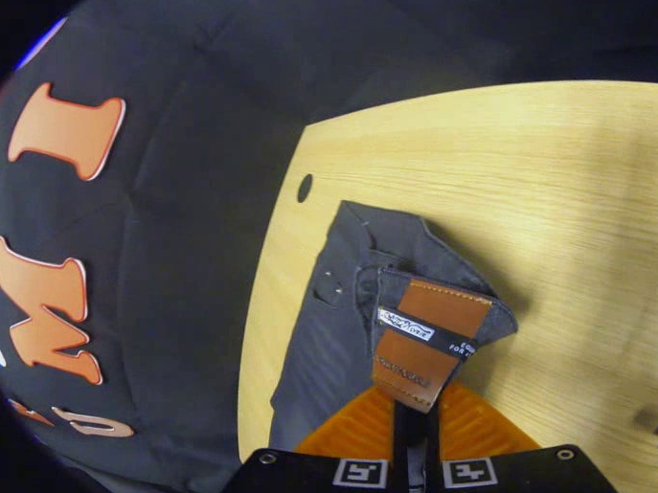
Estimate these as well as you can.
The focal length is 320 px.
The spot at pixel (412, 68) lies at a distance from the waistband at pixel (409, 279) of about 63.9 centimeters.
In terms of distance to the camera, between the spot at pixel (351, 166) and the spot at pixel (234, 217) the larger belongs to the spot at pixel (234, 217).
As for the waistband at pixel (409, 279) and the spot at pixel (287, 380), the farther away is the spot at pixel (287, 380).
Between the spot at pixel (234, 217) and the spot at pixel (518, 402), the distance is 58.7 centimeters.
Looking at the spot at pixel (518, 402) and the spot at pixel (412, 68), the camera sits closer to the spot at pixel (518, 402).
